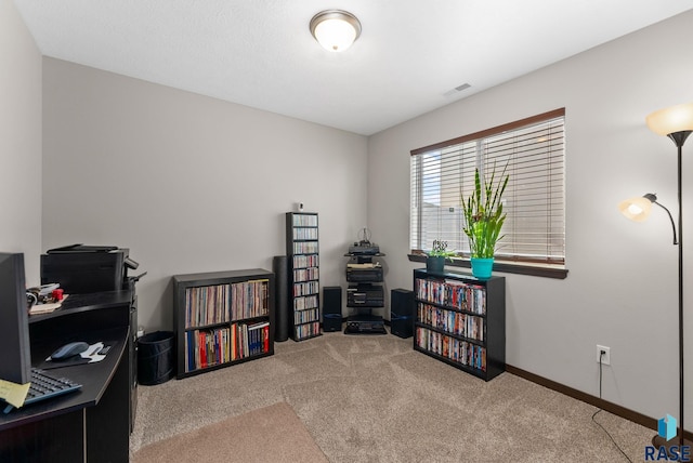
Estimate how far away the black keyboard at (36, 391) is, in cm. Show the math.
Edge pixels: (1, 409), (80, 384)
Physical size ≈ 27.5 cm
Size in the image = sqrt((80 - 1)^2 + (409 - 384)^2) = 83 px
Focal length ≈ 300 px
Depth = focal length * physical size / size in the image = 300 * 27.5 / 83 = 99.4 cm
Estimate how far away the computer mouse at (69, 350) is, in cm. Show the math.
Edge pixels: (50, 356), (89, 345)
Physical size ≈ 17.7 cm
Size in the image = sqrt((89 - 50)^2 + (356 - 345)^2) = 41 px
Depth = focal length * physical size / size in the image = 300 * 17.7 / 41 = 129.5 cm
